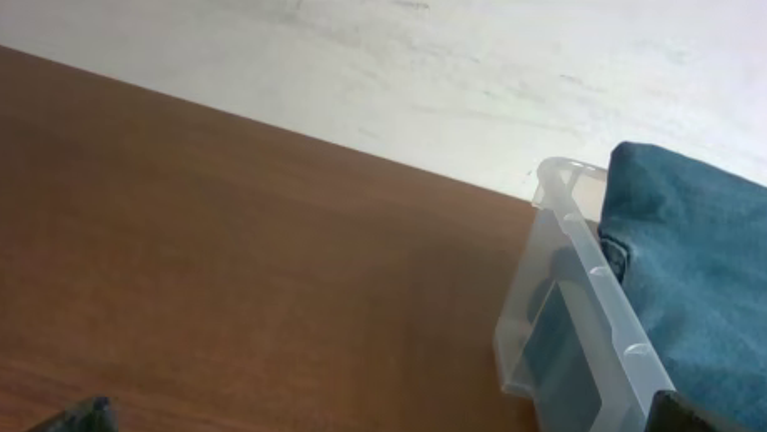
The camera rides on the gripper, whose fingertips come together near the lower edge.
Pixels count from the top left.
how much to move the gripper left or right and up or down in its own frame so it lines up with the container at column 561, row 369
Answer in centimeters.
10.1 cm to the right / 13.7 cm down
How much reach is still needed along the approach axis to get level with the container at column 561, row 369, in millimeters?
175 mm
